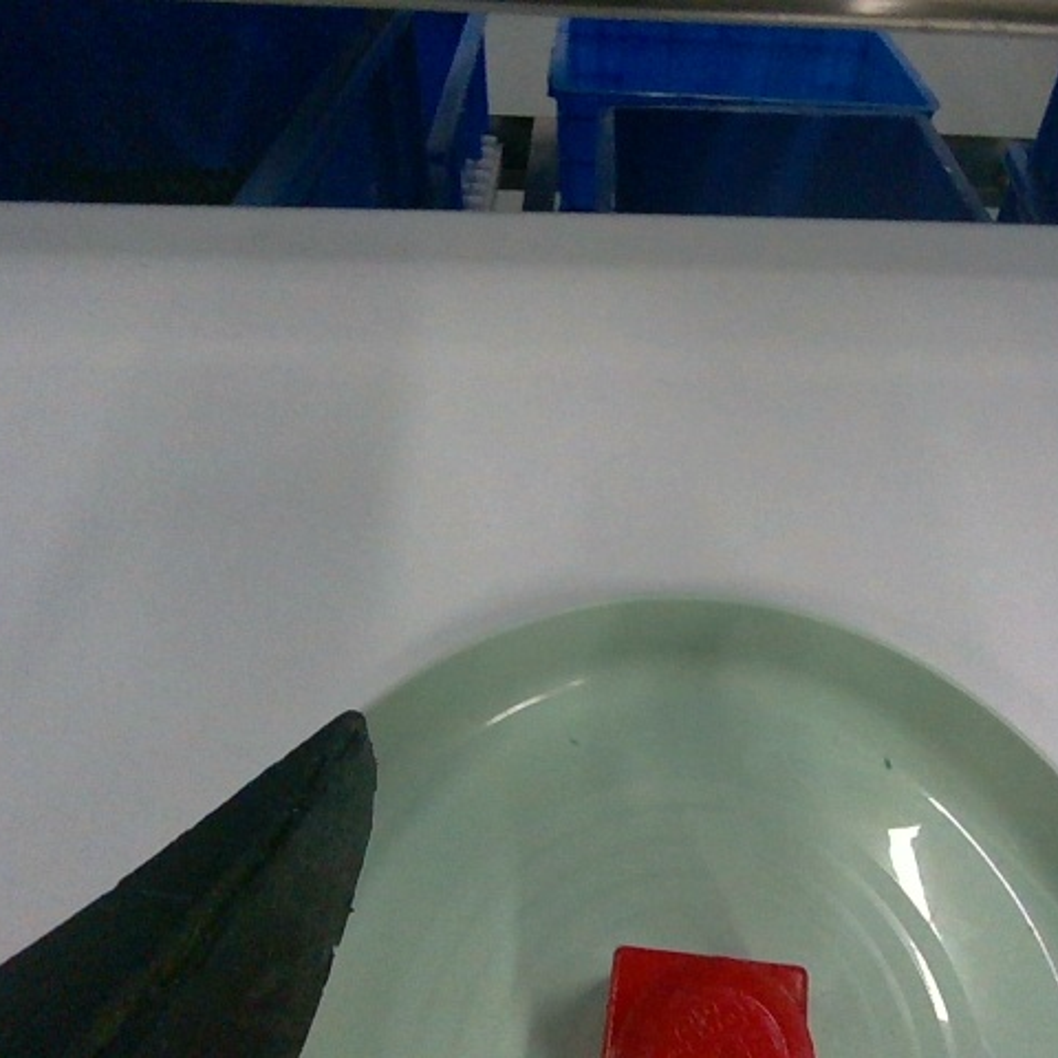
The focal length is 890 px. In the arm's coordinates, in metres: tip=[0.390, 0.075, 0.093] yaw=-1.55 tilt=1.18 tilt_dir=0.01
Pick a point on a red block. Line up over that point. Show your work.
Red block: at (706, 1010)
Where the gripper would land: (694, 937)
Offset right in the picture ≈ -0.002 m
Offset up in the picture ≈ -0.021 m
Picture right, in the arm's axes = (cos(yaw), sin(yaw)) = (cos(-1.55), sin(-1.55)) = (0.021, -1.000)
Picture up, in the arm's axes = (-sin(yaw), cos(yaw)) = (1.000, 0.021)
Move = offset right × picture right + offset up × picture up = -0.002 × (0.021, -1.000) + (-0.021) × (1.000, 0.021) = (-0.021, 0.002) m
New position = tip + move = (0.390, 0.075) + (-0.021, 0.002) = (0.369, 0.077) m
Length of the move = √((-0.021)² + 0.002²) = 0.021 m
Lined up before the move (within 0.02 m)? 0.021 ≥ 0.02, so no
